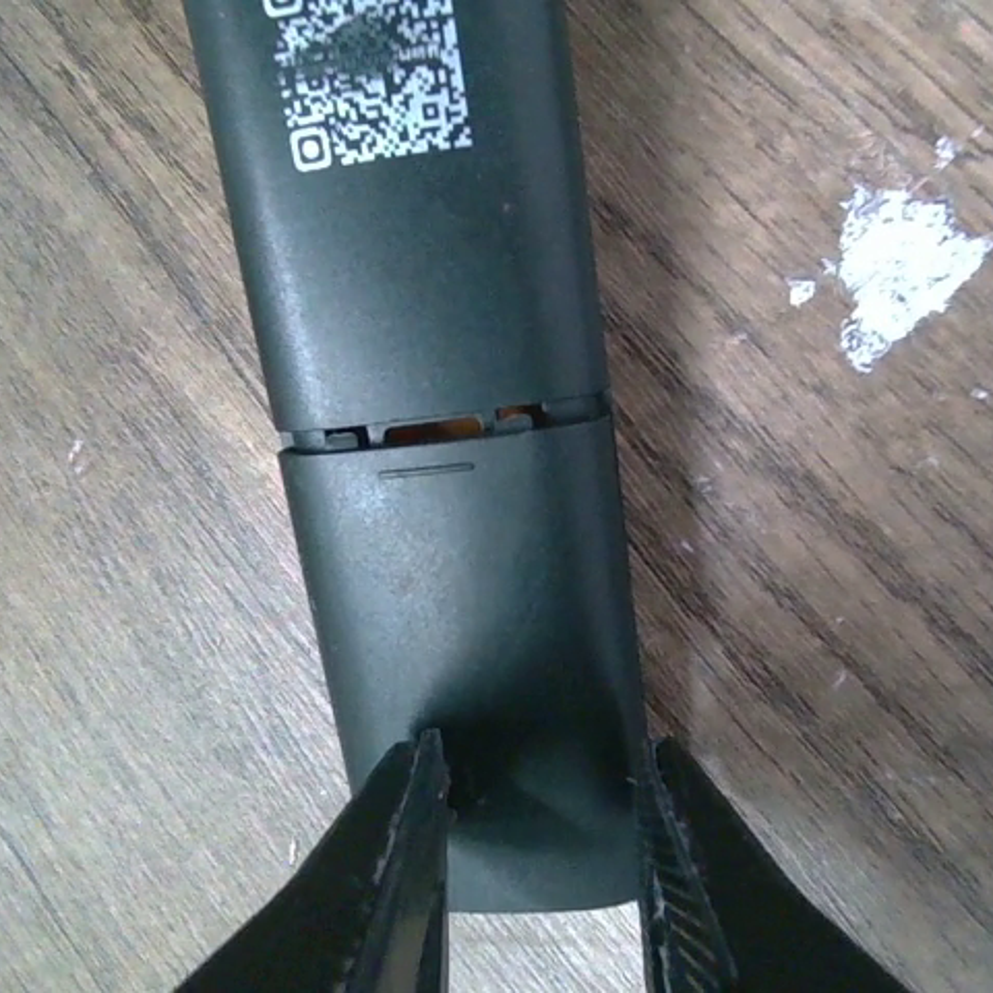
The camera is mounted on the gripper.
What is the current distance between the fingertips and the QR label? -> The distance from the fingertips to the QR label is 3.2 inches.
